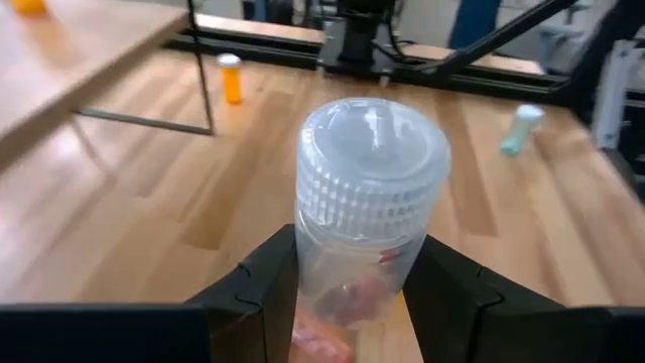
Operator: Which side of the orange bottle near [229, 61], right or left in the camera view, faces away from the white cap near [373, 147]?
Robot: left
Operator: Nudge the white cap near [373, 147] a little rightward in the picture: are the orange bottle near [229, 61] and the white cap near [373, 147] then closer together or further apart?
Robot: further apart
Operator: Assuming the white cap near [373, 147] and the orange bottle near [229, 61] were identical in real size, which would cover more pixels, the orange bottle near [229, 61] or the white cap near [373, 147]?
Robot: the white cap
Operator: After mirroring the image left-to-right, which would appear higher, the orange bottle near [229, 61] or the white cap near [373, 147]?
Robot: the orange bottle
